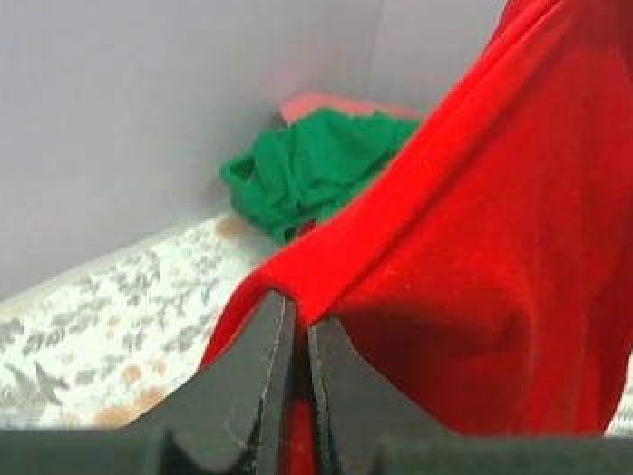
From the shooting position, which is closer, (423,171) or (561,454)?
(561,454)

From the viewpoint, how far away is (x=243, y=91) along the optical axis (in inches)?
33.52

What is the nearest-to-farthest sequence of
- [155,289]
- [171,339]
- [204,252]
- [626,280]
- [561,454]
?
[561,454], [626,280], [171,339], [155,289], [204,252]

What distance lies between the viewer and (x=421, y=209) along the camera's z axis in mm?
151

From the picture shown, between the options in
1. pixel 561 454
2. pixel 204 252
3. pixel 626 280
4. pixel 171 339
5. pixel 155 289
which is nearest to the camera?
pixel 561 454

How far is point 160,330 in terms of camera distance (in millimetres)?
739

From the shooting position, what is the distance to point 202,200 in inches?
35.64

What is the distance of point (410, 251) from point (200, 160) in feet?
2.43

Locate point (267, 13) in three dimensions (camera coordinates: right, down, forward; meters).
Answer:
(-0.056, -0.256, 0.807)

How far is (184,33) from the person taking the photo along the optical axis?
0.74 m

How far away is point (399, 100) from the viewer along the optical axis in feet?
3.21

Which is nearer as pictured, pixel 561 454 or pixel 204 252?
pixel 561 454

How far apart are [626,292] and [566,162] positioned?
0.06 m

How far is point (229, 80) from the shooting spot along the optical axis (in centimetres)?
82.5

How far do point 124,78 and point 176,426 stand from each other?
69.4 centimetres

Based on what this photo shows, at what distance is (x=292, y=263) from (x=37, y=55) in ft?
1.93

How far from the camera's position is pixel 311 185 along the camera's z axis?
0.77m

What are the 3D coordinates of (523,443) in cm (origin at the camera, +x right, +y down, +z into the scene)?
(1.0, 1.0, 3.4)

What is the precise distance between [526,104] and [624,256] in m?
0.07

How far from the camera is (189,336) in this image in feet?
2.42

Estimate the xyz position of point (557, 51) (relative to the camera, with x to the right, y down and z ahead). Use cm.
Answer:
(6.5, -5.0, 19.1)

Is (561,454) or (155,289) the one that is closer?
(561,454)

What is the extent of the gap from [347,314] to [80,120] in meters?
0.64
